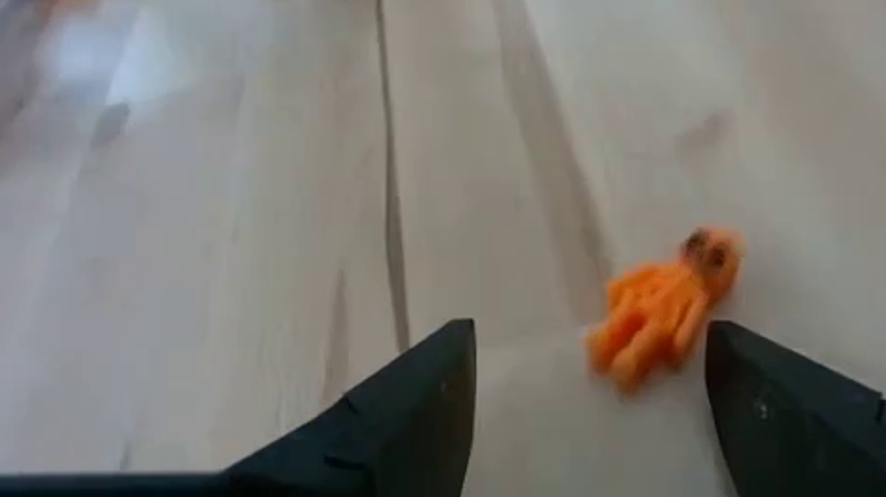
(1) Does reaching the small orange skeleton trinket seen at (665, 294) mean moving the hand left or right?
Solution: Right
